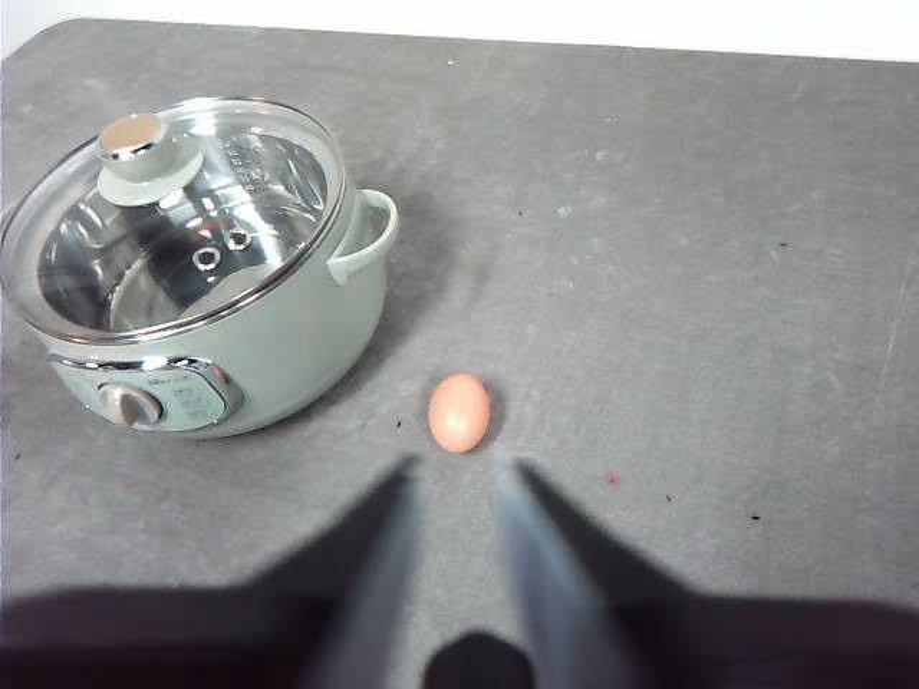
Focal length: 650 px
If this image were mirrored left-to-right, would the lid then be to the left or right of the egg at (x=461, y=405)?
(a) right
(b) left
a

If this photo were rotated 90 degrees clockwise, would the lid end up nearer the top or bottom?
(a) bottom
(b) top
b

